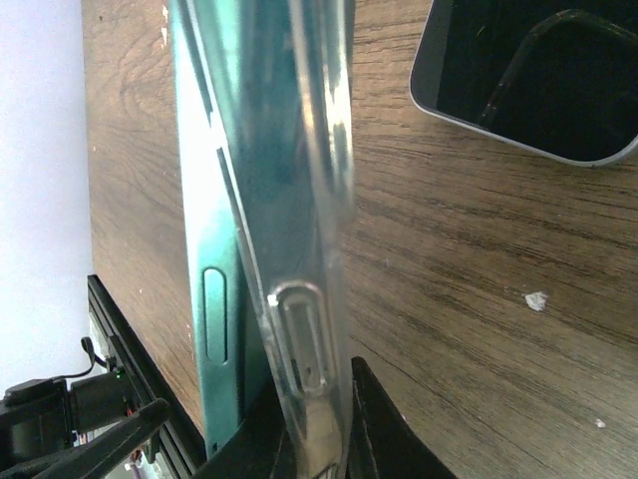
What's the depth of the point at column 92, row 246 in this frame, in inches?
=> That's 25.5 inches.
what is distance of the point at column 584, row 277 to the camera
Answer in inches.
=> The camera is 4.1 inches from the point at column 584, row 277.
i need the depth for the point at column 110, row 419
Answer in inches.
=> Looks like 18.4 inches.
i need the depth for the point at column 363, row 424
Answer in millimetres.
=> Roughly 63 millimetres.
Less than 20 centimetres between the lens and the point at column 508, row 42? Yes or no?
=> yes
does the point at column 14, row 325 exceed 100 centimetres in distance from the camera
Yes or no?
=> no
